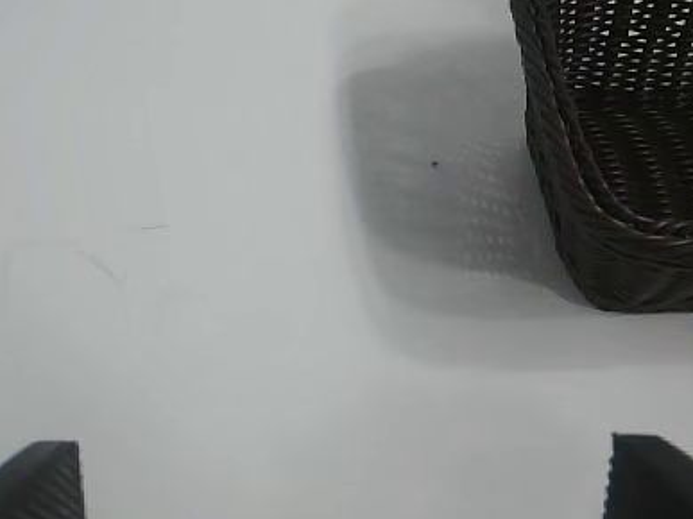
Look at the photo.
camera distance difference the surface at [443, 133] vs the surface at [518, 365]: 94 millimeters
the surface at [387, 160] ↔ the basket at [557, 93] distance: 121 millimeters
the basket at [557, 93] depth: 396 millimeters
